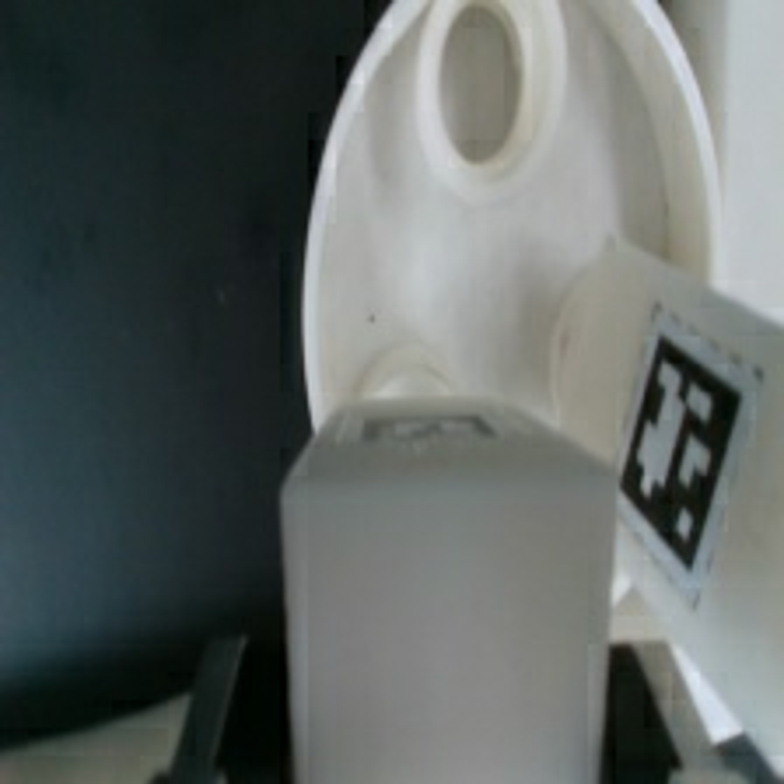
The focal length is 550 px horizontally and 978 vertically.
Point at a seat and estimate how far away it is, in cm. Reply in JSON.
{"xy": [393, 264], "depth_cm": 15.5}
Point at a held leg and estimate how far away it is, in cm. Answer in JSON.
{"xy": [435, 579], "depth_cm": 6.6}
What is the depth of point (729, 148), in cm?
13.1
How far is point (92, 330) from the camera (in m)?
0.156
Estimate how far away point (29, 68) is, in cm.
14.4
